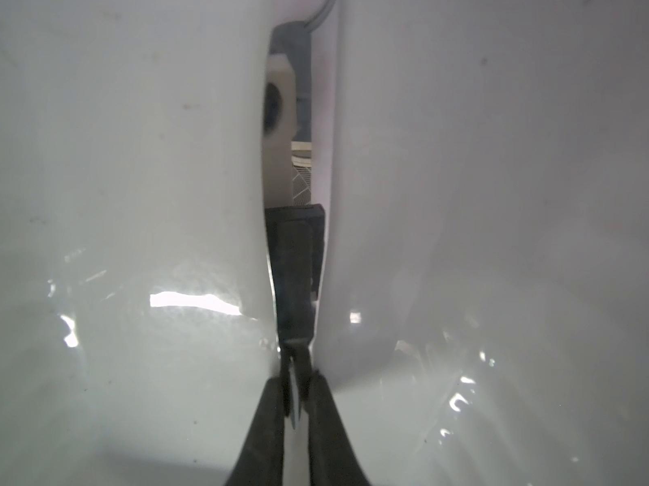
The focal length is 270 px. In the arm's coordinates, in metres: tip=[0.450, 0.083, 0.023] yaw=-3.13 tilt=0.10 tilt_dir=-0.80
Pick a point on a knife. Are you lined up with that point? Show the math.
Knife: pixel (295, 357)
Going straight down, the gripper lands at: (290, 391)
Gap right in the picture ≈ 0.001 m
Gap up in the picture ≈ 0.013 m
Picture right, in the arm's axes = (cos(yaw), sin(yaw)) = (cos(-3.13), sin(-3.13)) = (-1.000, -0.012)
Picture up, in the arm's axes = (-sin(yaw), cos(yaw)) = (0.012, -1.000)
Move = gap right · picture right + gap up · picture up = 0.001 · (-1.000, -0.012) + 0.013 · (0.012, -1.000) = (-0.001, -0.013) m
Goal = tip + move = (0.450, 0.083) + (-0.001, -0.013) = (0.449, 0.070) m
Length of the move = √((-0.001)² + (-0.013)²) = 0.013 m
Lined up (within 0.02 m)? 0.013 < 0.02, so yes
